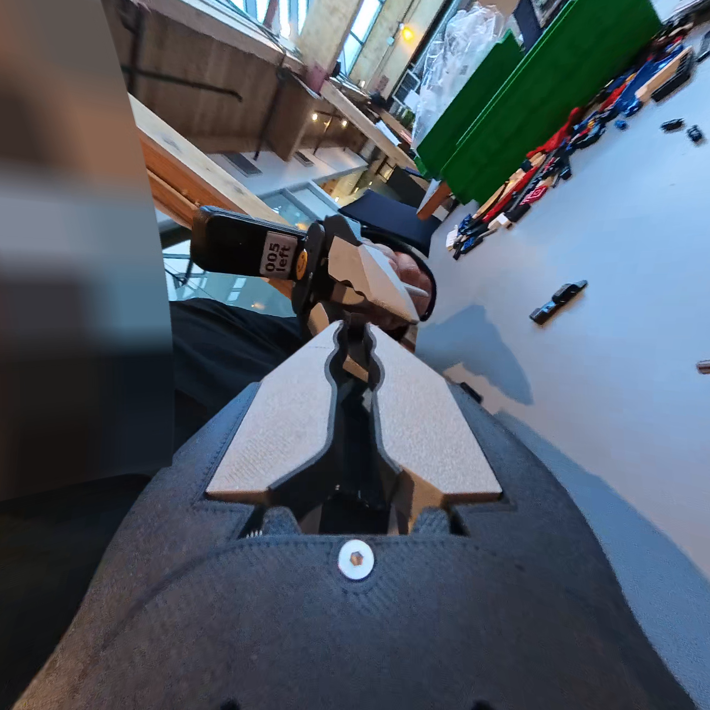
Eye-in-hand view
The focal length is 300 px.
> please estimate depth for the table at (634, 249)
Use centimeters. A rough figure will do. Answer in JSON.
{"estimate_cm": 18}
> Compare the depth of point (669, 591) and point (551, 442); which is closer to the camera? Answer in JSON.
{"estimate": "point (669, 591)"}
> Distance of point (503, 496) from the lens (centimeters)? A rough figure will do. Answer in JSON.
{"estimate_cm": 6}
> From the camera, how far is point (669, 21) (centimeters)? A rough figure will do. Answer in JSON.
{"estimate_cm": 34}
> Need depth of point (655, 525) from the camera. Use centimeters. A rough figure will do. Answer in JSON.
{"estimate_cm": 10}
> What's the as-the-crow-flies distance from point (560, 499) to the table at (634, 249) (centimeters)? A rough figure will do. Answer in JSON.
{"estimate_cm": 20}
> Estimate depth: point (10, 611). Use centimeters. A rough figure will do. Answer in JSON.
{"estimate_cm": 17}
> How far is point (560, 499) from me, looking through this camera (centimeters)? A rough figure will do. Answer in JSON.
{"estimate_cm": 6}
